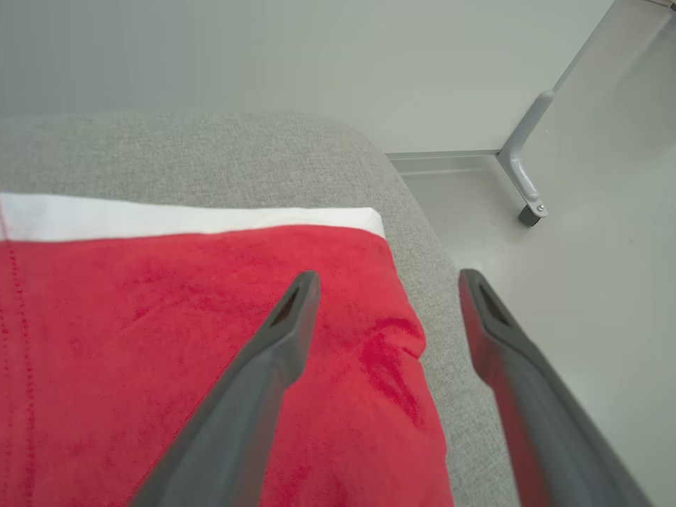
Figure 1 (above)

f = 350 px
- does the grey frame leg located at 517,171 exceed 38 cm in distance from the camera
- Yes
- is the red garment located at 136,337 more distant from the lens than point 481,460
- No
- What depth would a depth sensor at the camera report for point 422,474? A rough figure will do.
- Seen from the camera, point 422,474 lies at a depth of 13 cm.
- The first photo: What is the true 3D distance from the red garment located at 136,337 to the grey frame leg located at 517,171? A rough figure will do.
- Straight-line distance, the red garment located at 136,337 to the grey frame leg located at 517,171: 88 cm.
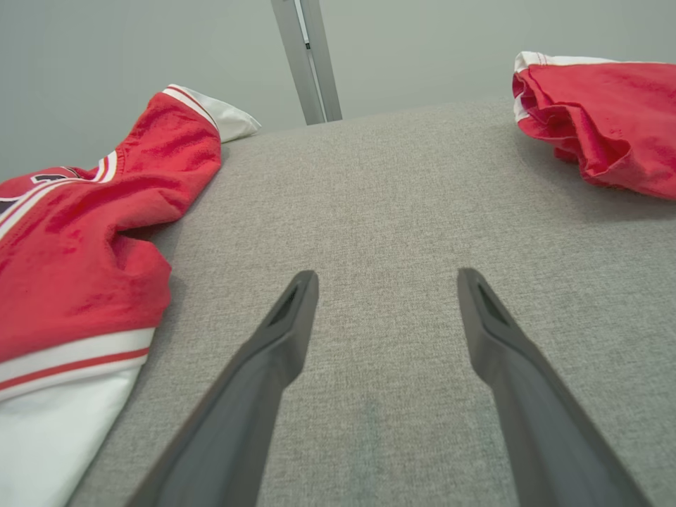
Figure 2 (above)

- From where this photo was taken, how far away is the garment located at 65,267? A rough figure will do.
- The scene depth at the garment located at 65,267 is 19 cm.
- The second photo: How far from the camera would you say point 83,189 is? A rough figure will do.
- Point 83,189 appears at a camera distance of 22 cm.
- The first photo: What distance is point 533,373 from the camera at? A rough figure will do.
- From the lens, point 533,373 is about 7 cm away.
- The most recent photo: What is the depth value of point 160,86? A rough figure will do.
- The camera is separated from point 160,86 by 66 cm.
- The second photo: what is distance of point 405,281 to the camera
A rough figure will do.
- Seen from the camera, point 405,281 lies at a depth of 19 cm.
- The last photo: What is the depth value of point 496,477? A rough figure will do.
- Point 496,477 lies at roughly 12 cm from the camera.
